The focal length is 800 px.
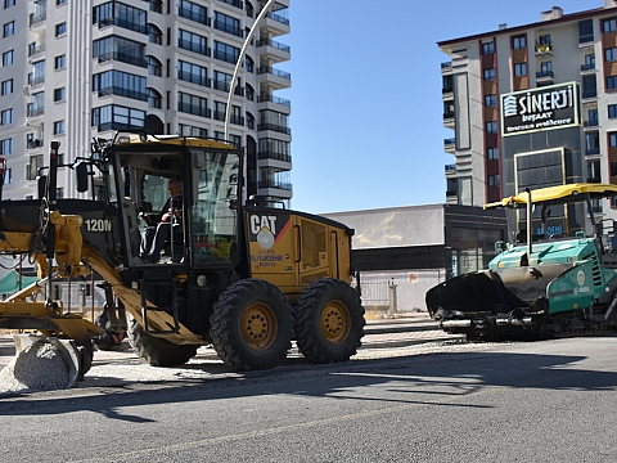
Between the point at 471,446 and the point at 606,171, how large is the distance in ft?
205

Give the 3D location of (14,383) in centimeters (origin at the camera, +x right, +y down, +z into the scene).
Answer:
(-353, 184, 979)

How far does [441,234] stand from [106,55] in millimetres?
32480

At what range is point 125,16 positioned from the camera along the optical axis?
5989 centimetres

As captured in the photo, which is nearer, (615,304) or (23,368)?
(23,368)

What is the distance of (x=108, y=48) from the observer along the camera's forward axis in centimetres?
5878

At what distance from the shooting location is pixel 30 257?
9960 millimetres

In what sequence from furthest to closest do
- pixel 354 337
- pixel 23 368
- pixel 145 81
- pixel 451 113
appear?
pixel 451 113, pixel 145 81, pixel 354 337, pixel 23 368

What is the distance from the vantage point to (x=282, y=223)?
12.3m

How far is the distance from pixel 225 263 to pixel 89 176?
2288 millimetres

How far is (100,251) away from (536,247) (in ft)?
34.5

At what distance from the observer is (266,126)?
73.3 metres

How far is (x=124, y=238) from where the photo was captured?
35.1 ft

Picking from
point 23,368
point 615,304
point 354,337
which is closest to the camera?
point 23,368

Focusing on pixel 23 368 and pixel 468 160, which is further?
pixel 468 160

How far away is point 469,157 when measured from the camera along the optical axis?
232 feet

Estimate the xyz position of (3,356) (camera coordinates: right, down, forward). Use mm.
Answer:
(-5735, 2358, 15285)

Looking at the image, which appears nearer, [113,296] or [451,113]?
[113,296]

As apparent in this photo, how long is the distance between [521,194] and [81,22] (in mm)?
48902

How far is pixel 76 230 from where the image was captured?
10.0 m

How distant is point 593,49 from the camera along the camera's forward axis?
6589cm

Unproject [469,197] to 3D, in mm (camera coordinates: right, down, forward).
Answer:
(14348, -3029, 70343)

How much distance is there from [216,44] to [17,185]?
19.8 metres
